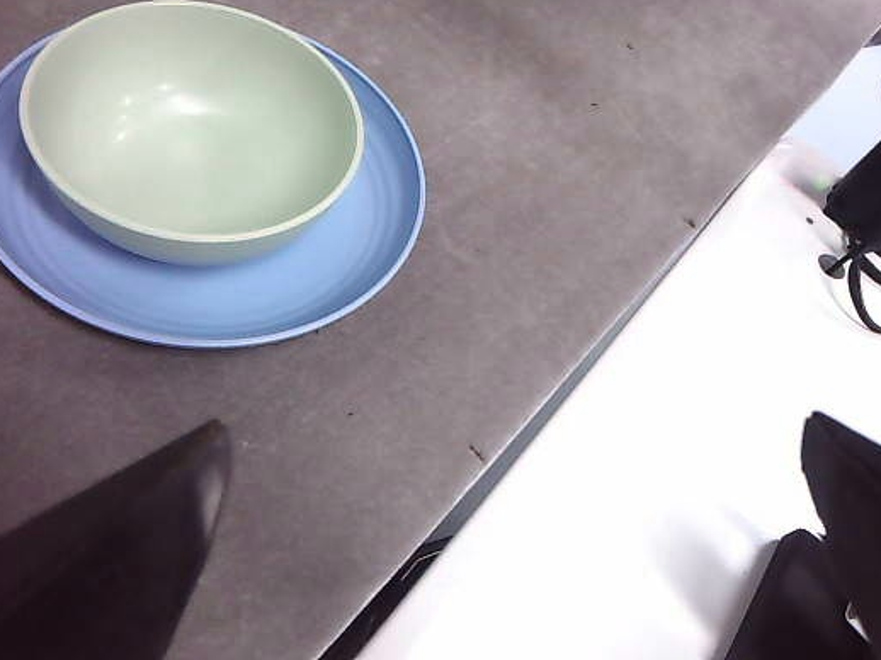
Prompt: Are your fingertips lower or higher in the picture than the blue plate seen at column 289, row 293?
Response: In the picture, the fingertips appear lower than the blue plate seen at column 289, row 293.

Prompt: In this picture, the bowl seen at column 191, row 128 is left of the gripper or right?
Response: It's left for the bowl seen at column 191, row 128.

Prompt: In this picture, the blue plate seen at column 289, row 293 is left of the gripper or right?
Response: It's left for the blue plate seen at column 289, row 293.

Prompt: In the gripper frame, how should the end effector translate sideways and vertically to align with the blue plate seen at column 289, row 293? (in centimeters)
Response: Shift 11.1cm to the left and 7.6cm down.

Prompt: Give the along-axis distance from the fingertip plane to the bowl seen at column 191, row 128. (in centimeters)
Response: Still 29.1cm.

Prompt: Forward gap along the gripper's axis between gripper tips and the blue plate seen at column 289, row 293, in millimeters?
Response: I'd say 234mm.

